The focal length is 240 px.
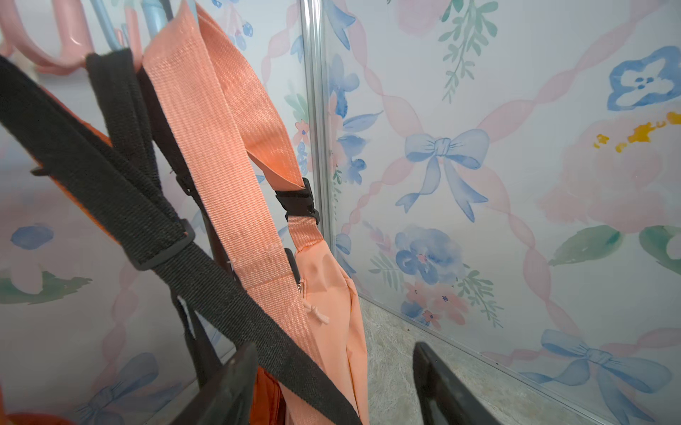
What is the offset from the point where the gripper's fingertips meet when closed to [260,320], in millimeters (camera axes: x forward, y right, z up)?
(73, -53, -18)

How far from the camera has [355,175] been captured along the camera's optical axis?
0.58 metres

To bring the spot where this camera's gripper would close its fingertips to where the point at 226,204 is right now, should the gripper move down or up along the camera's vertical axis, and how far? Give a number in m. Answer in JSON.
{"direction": "up", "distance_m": 0.058}

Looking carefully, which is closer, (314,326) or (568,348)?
(314,326)

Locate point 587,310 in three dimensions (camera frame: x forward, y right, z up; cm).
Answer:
(38.2, 40.5, -14.1)

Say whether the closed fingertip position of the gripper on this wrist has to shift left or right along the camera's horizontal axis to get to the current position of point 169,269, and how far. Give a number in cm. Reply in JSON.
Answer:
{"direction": "left", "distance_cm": 9.5}

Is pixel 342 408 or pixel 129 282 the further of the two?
pixel 129 282

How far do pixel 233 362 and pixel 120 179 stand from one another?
10.9 cm

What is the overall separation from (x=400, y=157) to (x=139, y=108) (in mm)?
433

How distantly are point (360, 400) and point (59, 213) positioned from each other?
447mm

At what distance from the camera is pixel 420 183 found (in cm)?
48.5

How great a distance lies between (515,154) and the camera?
0.37m

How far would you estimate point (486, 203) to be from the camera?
42.1cm

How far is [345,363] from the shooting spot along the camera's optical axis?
1.048 feet

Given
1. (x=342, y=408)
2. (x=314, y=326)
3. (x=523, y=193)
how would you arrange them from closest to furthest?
(x=342, y=408)
(x=314, y=326)
(x=523, y=193)

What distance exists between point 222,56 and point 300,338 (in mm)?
202

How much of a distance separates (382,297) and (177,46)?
650 millimetres

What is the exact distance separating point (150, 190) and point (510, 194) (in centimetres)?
47.1

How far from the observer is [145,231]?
12.8 centimetres

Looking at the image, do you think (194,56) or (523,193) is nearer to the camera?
(194,56)

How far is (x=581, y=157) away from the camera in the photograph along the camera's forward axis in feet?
1.06

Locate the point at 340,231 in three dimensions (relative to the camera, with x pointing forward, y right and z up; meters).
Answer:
(0.681, 0.014, -0.041)

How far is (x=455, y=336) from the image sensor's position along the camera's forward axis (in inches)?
22.07

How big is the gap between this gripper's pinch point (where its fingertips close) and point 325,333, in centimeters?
23.2

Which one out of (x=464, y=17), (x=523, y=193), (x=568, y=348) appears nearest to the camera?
(x=464, y=17)

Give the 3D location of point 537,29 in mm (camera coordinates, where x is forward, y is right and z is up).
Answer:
(308, 262, 227)

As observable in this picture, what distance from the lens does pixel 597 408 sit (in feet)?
1.39
